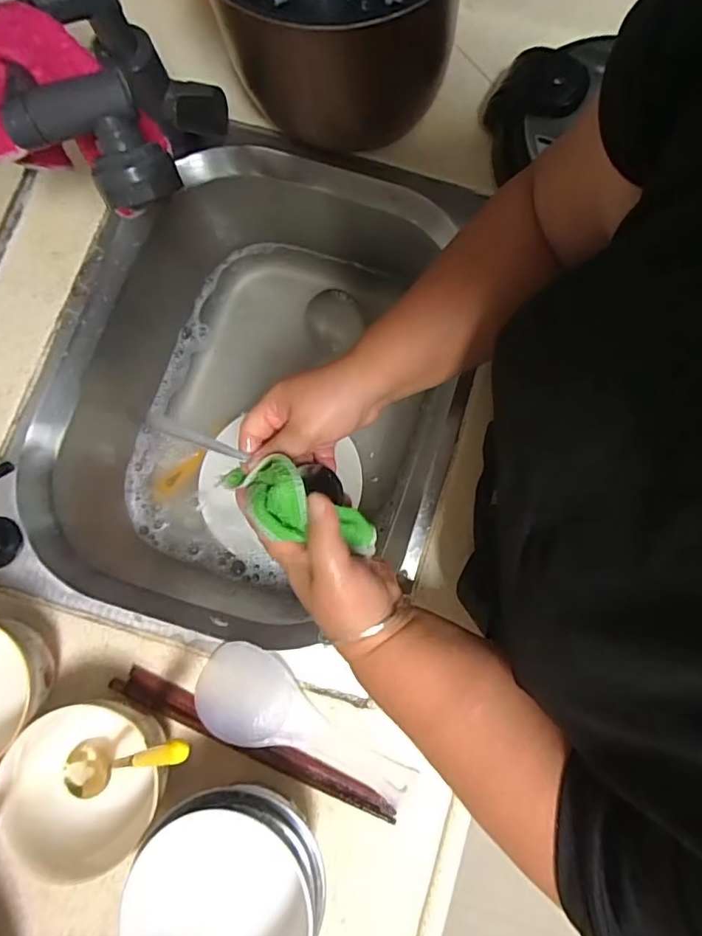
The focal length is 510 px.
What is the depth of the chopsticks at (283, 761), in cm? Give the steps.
Edges: (115, 678), (395, 817)
True size across the view ≈ 25.9 cm
Apparent size = √((395 - 115)² + (817 - 678)²) = 313 px
Depth = focal length · true size / apparent size = 510 · 25.9 / 313 = 42.2 cm
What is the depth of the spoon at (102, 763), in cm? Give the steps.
Edges: (66, 789), (188, 743)
True size across the view ≈ 9.4 cm
Apparent size = √((188 - 66)² + (789 - 743)²) = 130 px
Depth = focal length · true size / apparent size = 510 · 9.4 / 130 = 36.9 cm
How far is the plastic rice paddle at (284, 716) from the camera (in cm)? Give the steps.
Edges: (196, 682), (416, 773)
True size across the view ≈ 20.0 cm
Apparent size = √((416 - 196)² + (773 - 682)²) = 238 px
Depth = focal length · true size / apparent size = 510 · 20.0 / 238 = 42.9 cm
